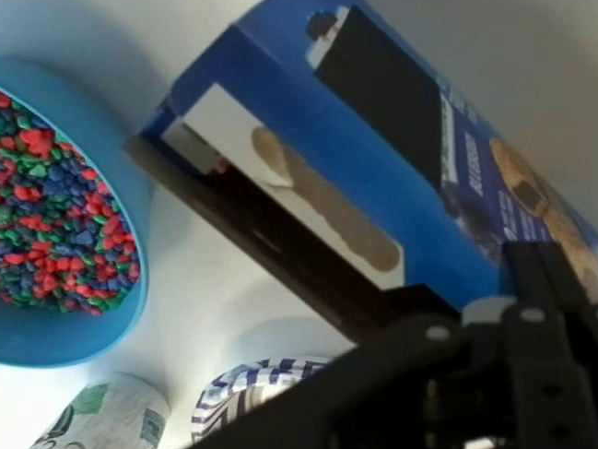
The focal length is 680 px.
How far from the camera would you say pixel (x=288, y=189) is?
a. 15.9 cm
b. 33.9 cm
a. 15.9 cm
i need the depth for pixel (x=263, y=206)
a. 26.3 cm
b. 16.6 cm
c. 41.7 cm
b. 16.6 cm
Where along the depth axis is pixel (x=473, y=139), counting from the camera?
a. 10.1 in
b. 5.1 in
a. 10.1 in
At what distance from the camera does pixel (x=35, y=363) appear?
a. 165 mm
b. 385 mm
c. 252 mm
b. 385 mm
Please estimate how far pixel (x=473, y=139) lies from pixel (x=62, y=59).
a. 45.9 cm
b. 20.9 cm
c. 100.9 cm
b. 20.9 cm
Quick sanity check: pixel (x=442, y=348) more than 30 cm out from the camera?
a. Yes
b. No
b. No
